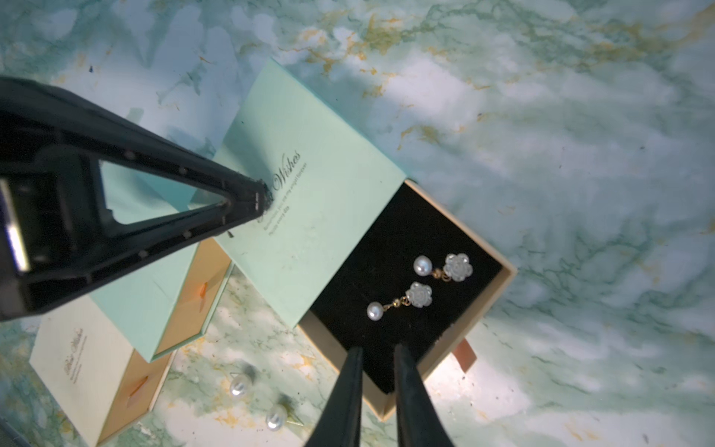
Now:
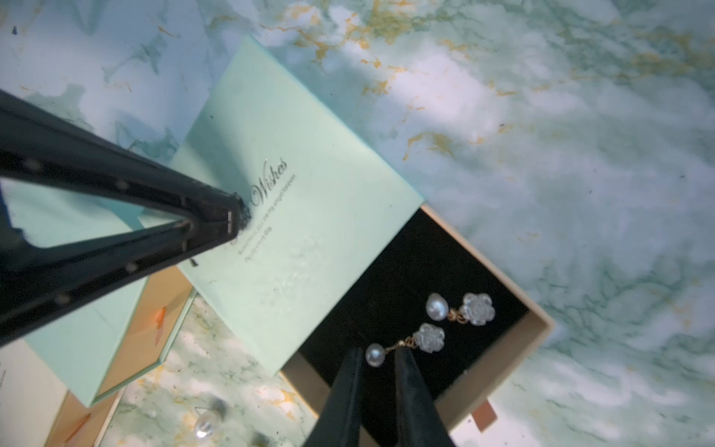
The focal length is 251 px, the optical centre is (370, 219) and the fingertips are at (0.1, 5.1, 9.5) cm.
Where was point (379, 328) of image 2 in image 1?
[378, 290]
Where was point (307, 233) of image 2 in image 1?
[316, 209]
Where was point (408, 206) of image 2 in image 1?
[394, 182]
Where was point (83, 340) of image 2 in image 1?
[144, 305]
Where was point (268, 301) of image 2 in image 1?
[287, 267]
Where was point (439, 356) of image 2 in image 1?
[428, 310]
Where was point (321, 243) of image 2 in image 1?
[328, 217]
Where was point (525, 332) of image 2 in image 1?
[496, 283]
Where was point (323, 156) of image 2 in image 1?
[327, 147]
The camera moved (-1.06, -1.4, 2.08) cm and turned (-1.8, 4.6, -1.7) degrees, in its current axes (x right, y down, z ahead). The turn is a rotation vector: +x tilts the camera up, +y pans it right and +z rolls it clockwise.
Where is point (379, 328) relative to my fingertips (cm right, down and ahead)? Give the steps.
Same point in image 1: (378, 290)
Lens distortion: small
Corrected for the turn = (378, 290) rotated by (1.8, -4.6, 1.7) degrees = (356, 282)
Parallax in y = 282 − 328 = -46 px
Pixels from centre = 282 − 219 = 63 px
Depth = (focal length × move down − pixels from centre × move ahead) ÷ parallax = (251 × (-1.4) − 63 × 2.08) ÷ (-46) = (-351.4 − 131.04) ÷ (-46) = -482.44 ÷ (-46) = 10.5 cm
Right of the camera ≈ 0.4 cm
Down from the camera ≈ 4.3 cm
From the fingertips = (right, down, depth) − fingertips = (0.4, 4.3, 10.5) − (0.1, 5.1, 9.5) = (0.3, -0.8, 1.0) cm
Between the fingers? maybe
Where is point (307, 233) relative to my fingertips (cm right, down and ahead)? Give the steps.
Same point in image 1: (316, 209)
Lens distortion: small
Corrected for the turn = (316, 209) rotated by (1.8, -4.6, 1.7) degrees = (295, 199)
Parallax in y = 199 − 233 = -34 px
Pixels from centre = 199 − 219 = -20 px
Depth = (focal length × move down − pixels from centre × move ahead) ÷ parallax = (251 × (-1.4) − (-20) × 2.08) ÷ (-34) = (-351.4 − (-41.6)) ÷ (-34) = -309.8 ÷ (-34) = 9.1 cm
Right of the camera = (x − centre x) × depth ÷ focal length = (307 − 370) × 9.1 ÷ 251 = -2.3 cm
Down from the camera = (y − centre y) × depth ÷ focal length = (233 − 219) × 9.1 ÷ 251 = 0.5 cm
From the fingertips = (right, down, depth) − fingertips = (-2.3, 0.5, 9.1) − (0.1, 5.1, 9.5) = (-2.4, -4.6, -0.4) cm
Between the fingers? no
